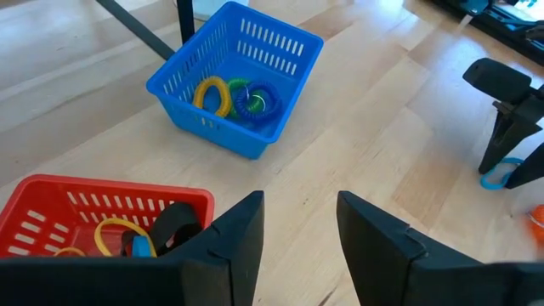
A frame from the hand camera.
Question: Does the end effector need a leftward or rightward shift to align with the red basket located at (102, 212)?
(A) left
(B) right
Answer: A

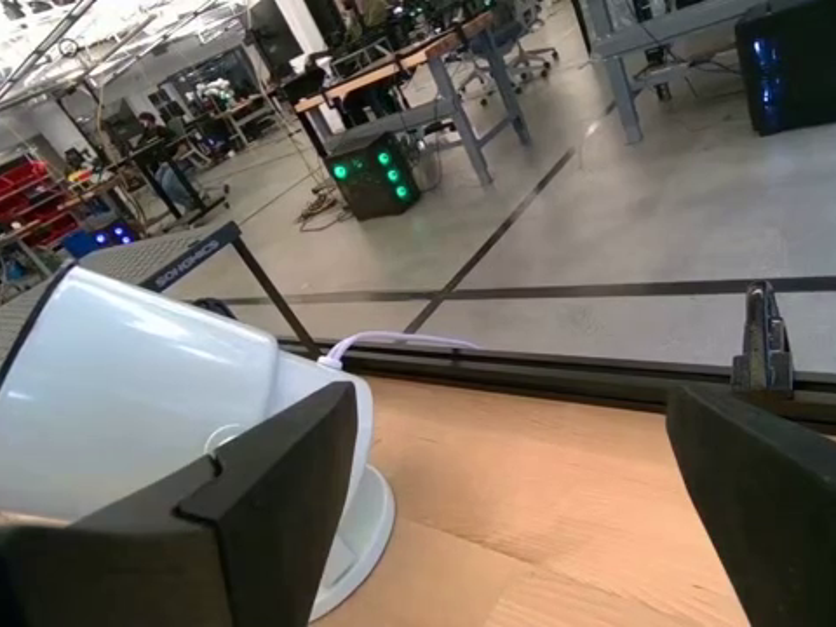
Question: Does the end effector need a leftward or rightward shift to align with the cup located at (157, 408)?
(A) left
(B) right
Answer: A

